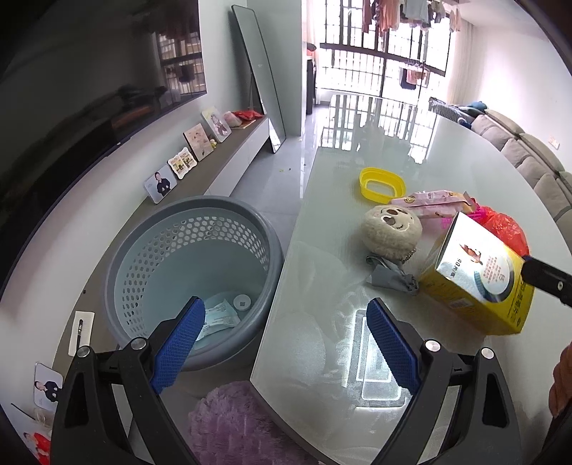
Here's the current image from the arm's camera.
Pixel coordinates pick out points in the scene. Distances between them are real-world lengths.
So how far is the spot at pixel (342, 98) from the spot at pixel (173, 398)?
1321mm
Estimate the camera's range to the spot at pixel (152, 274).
343mm
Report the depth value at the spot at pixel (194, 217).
357mm
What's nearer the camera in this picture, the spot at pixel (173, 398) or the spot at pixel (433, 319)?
the spot at pixel (433, 319)
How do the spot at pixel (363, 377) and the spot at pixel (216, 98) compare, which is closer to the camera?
the spot at pixel (363, 377)
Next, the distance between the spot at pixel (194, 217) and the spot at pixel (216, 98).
1442mm
